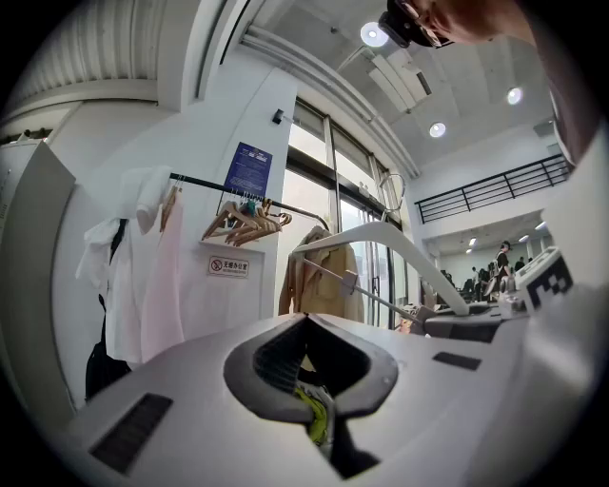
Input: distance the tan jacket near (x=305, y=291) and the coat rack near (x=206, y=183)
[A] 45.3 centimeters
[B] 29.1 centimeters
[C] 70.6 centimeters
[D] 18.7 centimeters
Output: C
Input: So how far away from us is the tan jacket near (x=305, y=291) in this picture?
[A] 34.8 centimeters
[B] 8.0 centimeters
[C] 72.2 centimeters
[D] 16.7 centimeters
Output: C
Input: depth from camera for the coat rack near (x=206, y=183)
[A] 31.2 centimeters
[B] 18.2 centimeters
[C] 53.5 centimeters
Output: C
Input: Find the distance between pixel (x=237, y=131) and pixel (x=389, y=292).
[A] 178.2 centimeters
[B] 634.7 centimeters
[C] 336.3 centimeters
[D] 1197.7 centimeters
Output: C
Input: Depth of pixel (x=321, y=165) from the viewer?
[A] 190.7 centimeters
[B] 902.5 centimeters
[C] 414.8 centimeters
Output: A
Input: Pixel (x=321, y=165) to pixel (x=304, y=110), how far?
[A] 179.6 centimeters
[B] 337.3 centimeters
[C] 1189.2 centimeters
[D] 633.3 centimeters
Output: A
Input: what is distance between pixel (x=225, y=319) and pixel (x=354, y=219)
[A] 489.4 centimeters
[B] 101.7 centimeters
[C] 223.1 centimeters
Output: C
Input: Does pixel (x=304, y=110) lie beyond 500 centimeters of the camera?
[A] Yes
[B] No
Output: B
